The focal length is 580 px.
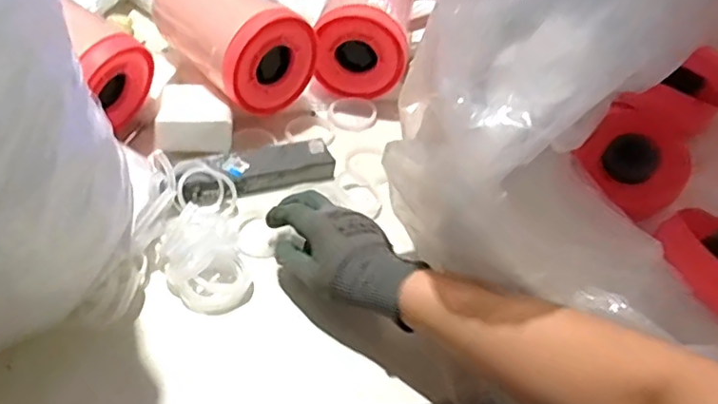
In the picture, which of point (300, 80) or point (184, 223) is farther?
point (300, 80)

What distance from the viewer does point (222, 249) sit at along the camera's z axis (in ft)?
1.890

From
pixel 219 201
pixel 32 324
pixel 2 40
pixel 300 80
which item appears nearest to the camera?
pixel 2 40

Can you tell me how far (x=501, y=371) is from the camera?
452 millimetres

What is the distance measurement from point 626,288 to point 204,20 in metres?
0.578

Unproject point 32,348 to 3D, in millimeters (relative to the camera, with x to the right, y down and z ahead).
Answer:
(-307, 138, 524)

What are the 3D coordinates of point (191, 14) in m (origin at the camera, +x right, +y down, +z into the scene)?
(-0.224, -0.250, 0.766)

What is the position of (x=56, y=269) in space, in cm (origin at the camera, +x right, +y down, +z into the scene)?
(-24.5, 5.5, 45.3)

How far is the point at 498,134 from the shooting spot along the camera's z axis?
0.393 meters

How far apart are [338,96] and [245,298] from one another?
372mm

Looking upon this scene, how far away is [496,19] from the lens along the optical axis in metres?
0.394

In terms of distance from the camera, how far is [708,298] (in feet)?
2.053

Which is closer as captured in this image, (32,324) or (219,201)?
(32,324)

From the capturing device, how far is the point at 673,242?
653 mm

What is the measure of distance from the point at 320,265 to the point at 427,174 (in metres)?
0.140

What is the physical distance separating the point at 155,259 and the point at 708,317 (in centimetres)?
56.0

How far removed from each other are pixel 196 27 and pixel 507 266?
1.697ft

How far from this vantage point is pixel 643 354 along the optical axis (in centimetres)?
41.1

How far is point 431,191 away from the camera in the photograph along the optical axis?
0.482 metres

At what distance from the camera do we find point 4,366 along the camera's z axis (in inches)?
20.02

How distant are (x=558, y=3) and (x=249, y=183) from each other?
415 millimetres

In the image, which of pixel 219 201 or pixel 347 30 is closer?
pixel 219 201

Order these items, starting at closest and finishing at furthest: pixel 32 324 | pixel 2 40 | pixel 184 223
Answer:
pixel 2 40, pixel 32 324, pixel 184 223
